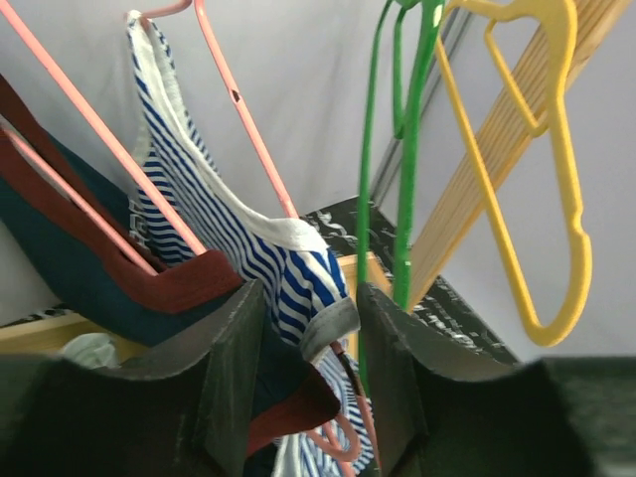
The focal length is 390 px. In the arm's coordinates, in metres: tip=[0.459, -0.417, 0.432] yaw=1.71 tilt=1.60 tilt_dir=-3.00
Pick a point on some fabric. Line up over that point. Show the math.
Fabric: at (283, 252)
Where the gripper would land: (314, 292)
Gap right in the image ≈ -0.014 m
Gap up in the image ≈ 0.014 m
Image right, in the arm's axes = (cos(yaw), sin(yaw)) = (cos(1.71), sin(1.71)) = (-0.139, 0.990)
Image up, in the arm's axes = (-sin(yaw), cos(yaw)) = (-0.990, -0.139)
Move = gap right × image right + gap up × image up = -0.014 × (-0.139, 0.990) + 0.014 × (-0.990, -0.139) = (-0.012, -0.016) m
New position = tip + move = (0.459, -0.417) + (-0.012, -0.016) = (0.447, -0.433) m
Distance to move = √((-0.012)² + (-0.016)²) = 0.02000 m
Already lined up (within 0.02 m)? 0.02000 ≥ 0.02, so no
